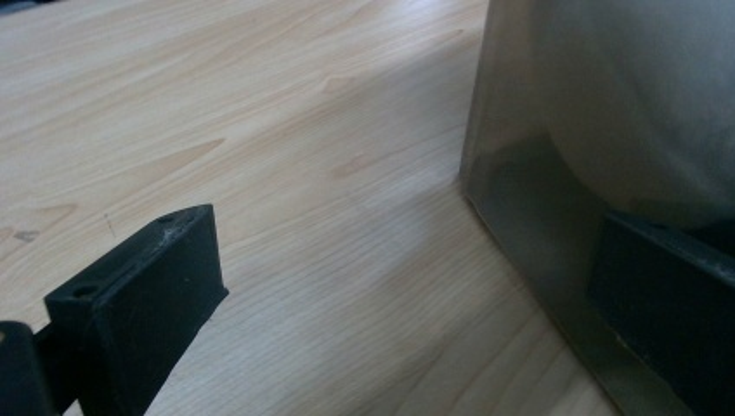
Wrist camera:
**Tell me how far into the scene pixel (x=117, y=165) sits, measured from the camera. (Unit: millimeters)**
It's roughly 185 mm from the lens.

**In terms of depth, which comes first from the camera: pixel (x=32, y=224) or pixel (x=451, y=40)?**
The nearer one is pixel (x=32, y=224).

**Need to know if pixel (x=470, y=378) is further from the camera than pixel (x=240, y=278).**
No

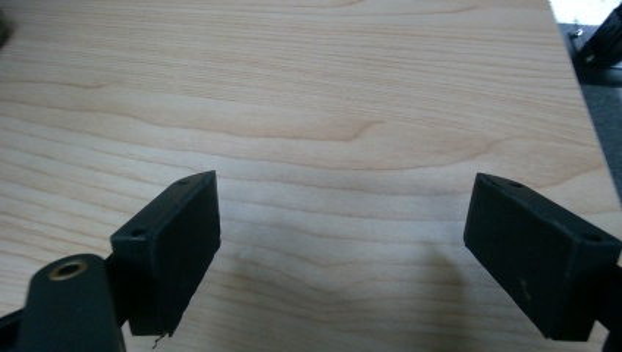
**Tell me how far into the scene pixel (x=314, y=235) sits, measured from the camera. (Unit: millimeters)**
It's roughly 113 mm from the lens.

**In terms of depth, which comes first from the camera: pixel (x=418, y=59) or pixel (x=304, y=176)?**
The nearer one is pixel (x=304, y=176).

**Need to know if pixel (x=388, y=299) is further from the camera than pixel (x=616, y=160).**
No

